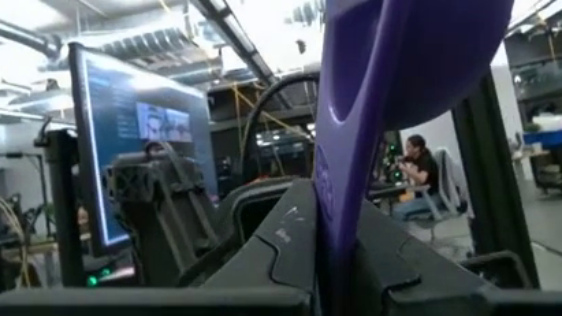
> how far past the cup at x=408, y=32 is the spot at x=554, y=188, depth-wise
5.61 meters.
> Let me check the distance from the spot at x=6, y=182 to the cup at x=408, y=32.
5.65 meters.
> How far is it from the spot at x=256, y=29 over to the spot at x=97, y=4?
1.54 meters.
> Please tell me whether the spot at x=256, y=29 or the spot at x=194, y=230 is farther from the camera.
The spot at x=256, y=29.
